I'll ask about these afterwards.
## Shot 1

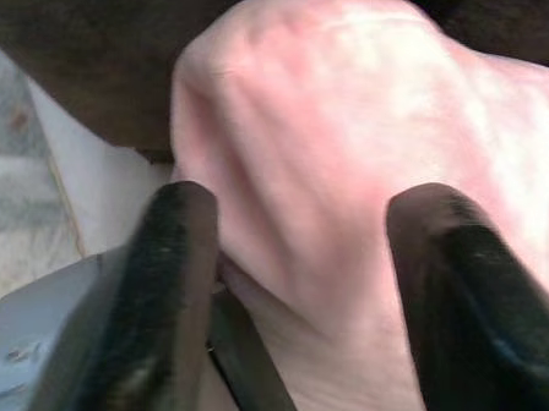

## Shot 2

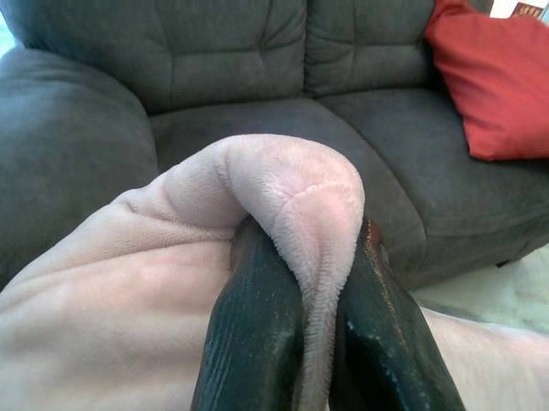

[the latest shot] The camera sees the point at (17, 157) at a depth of 17 inches.
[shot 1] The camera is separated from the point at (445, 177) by 5 inches.
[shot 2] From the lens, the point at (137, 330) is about 4 inches away.
